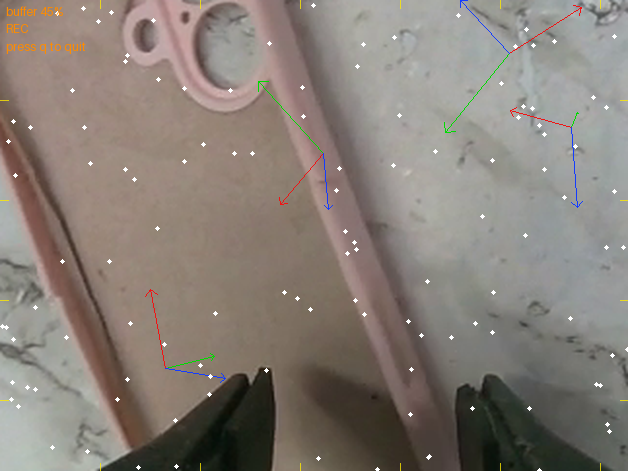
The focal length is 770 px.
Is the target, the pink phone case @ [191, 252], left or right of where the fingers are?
left

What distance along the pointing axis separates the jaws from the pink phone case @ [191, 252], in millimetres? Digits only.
35

